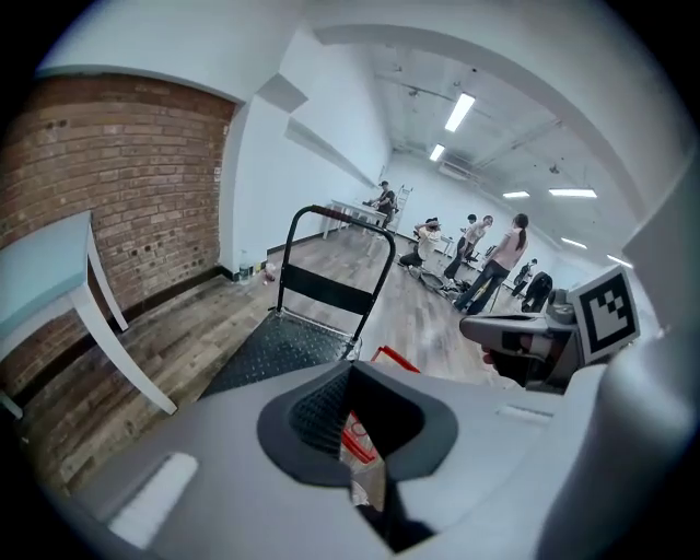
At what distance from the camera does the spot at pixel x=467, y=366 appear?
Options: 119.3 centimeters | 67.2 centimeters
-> 119.3 centimeters
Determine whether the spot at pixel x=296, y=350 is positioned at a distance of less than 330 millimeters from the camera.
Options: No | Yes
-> No
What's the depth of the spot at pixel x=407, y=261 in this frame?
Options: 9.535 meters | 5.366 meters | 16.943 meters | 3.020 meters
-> 3.020 meters
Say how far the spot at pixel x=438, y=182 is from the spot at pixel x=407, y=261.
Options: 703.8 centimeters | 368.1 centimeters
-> 368.1 centimeters
